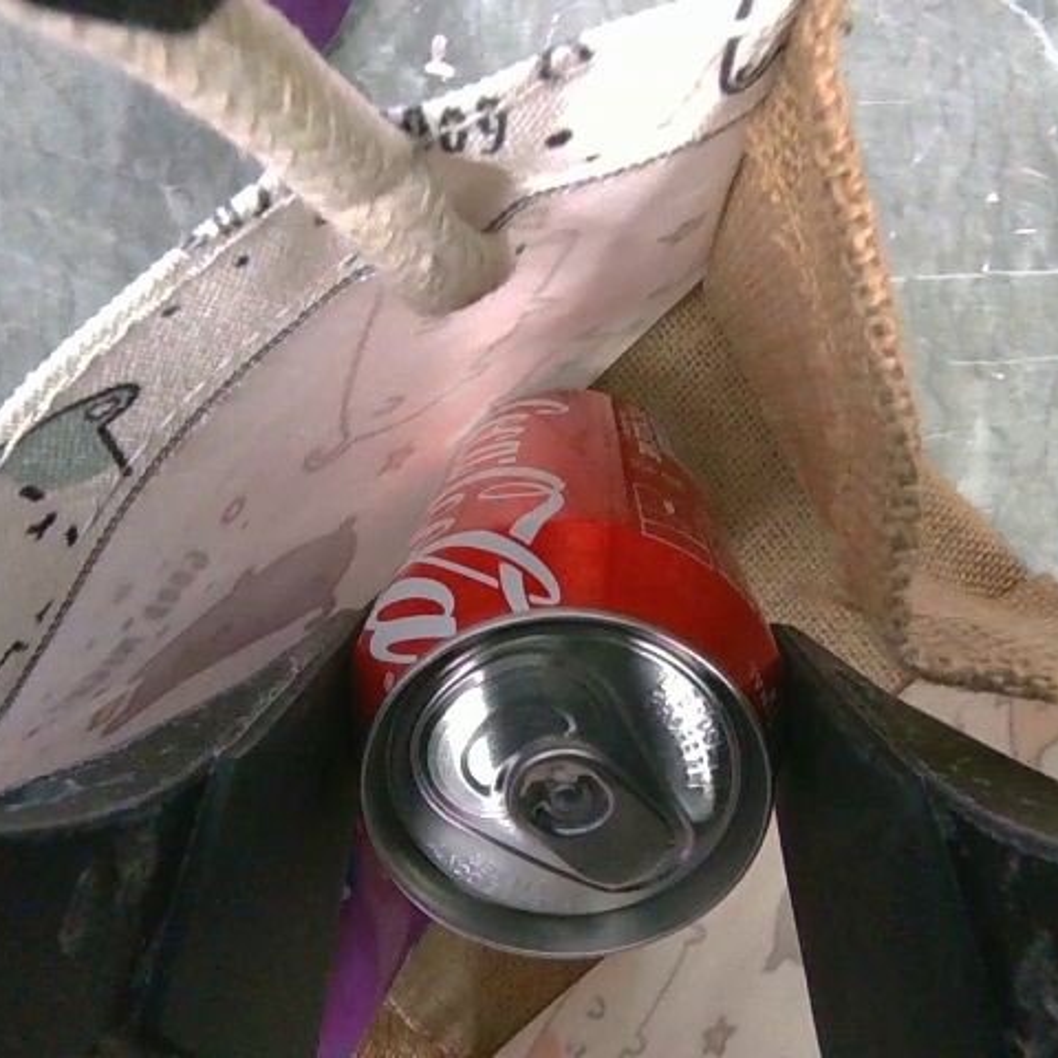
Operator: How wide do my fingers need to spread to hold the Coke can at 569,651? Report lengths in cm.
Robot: 5.8
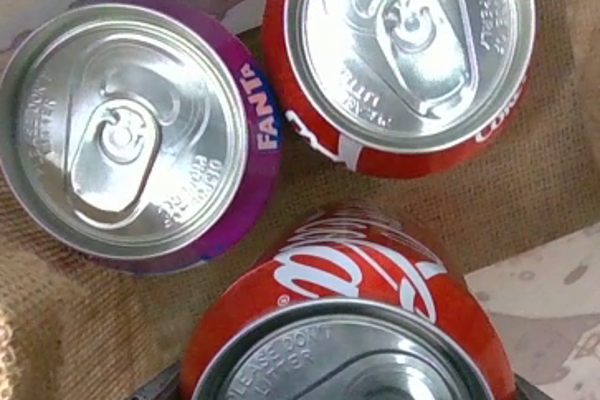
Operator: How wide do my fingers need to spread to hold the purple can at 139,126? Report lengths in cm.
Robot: 6.0
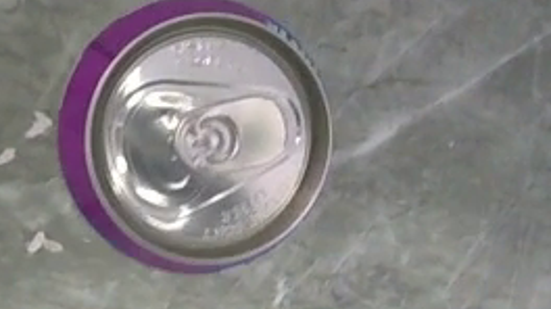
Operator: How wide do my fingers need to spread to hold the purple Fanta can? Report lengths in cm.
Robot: 6.0
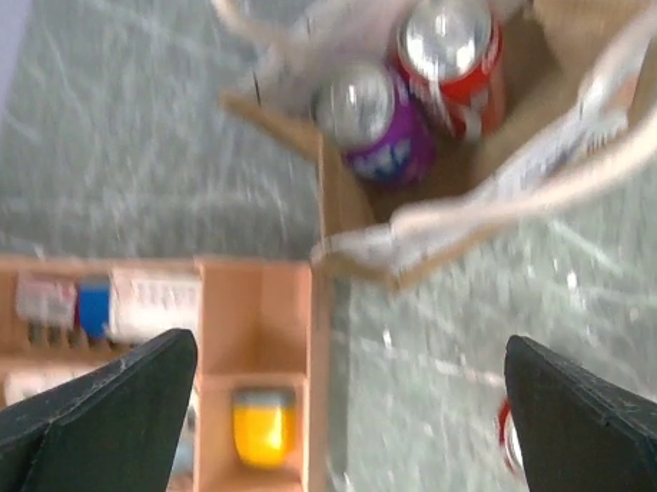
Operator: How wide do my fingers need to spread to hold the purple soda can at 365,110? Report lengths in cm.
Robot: 5.1
